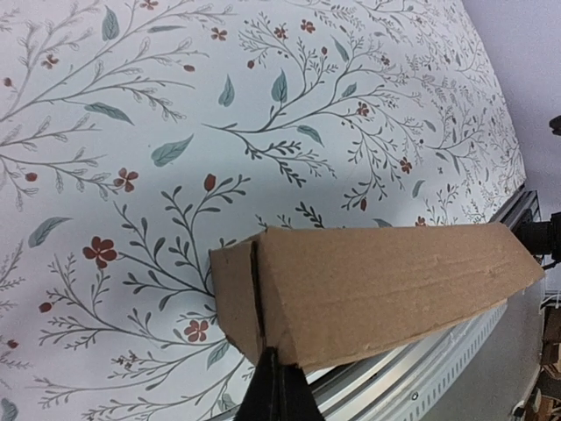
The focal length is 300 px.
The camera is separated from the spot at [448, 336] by 11.6 inches.
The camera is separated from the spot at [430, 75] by 13.5 inches.
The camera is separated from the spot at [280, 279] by 3.7 inches.
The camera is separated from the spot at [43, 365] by 4.9 inches.
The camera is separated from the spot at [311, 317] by 3.4 inches.
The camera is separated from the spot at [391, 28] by 12.4 inches.
